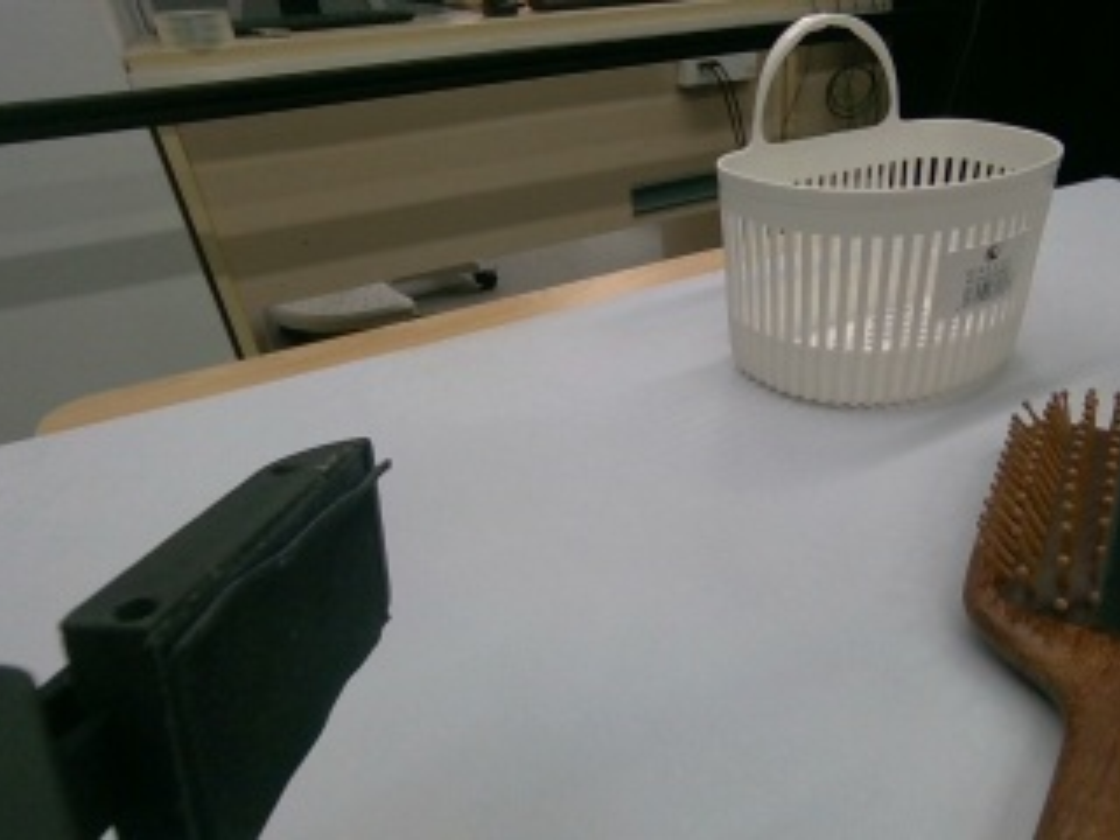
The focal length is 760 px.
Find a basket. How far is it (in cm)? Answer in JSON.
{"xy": [883, 218], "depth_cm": 29.6}
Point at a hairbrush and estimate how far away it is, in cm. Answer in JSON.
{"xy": [1030, 593], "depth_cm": 21.4}
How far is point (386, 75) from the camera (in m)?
1.00
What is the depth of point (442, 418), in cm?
36.5
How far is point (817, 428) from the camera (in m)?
0.34
